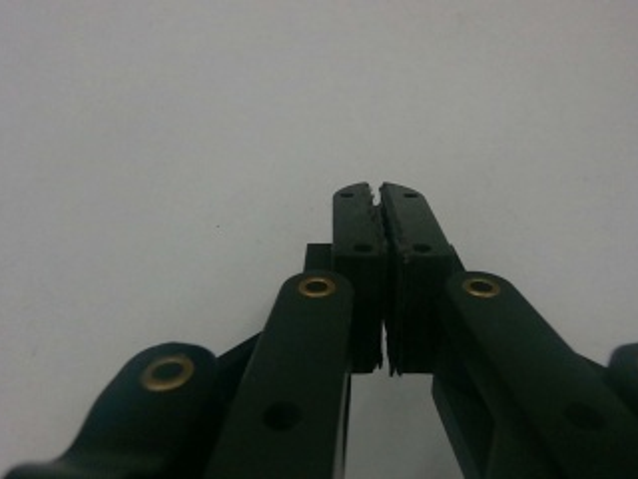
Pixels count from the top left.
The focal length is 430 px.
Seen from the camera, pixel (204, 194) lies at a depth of 0.16 m.
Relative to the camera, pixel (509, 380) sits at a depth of 0.06 m.
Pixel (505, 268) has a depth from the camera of 0.13 m.
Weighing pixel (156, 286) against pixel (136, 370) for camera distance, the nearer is pixel (136, 370).
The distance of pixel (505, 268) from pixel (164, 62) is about 0.17 m.
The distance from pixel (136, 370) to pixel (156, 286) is 0.08 m.
